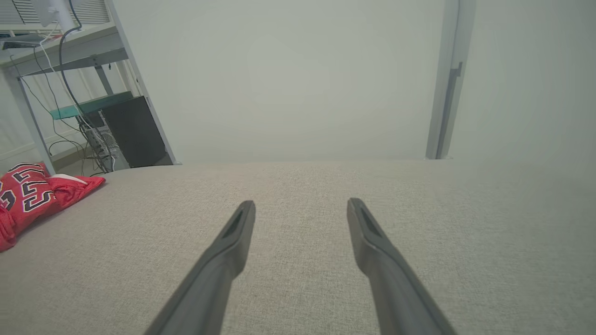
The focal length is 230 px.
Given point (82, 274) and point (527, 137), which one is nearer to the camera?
point (82, 274)

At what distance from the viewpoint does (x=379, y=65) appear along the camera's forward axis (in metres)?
0.625

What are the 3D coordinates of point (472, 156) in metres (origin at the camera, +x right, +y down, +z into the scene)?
(0.530, -0.090, 0.683)

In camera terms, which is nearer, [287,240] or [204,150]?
[287,240]

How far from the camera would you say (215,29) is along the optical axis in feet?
2.197

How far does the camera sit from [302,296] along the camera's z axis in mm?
210

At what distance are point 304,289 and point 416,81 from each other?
2.124 ft

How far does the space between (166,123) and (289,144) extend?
50.5 centimetres

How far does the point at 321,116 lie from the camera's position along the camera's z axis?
73.1 cm

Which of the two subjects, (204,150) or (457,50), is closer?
(457,50)

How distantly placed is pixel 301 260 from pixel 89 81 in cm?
276.3

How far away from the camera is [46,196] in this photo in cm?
40.1

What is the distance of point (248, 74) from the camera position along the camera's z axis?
0.717 metres

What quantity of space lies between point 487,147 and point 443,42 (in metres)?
0.331

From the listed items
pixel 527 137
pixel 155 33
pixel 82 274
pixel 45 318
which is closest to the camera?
pixel 45 318

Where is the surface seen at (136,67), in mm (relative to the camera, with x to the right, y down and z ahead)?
(-567, -416, 786)

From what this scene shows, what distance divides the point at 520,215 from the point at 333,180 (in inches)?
9.69

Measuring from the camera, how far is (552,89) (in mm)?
554

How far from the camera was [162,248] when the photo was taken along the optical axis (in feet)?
0.946

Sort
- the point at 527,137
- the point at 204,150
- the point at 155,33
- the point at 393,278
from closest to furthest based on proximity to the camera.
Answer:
the point at 393,278, the point at 527,137, the point at 155,33, the point at 204,150

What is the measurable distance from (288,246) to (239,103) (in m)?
0.648

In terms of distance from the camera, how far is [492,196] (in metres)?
0.307

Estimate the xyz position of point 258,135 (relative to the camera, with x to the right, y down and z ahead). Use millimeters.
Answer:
(-140, -181, 819)
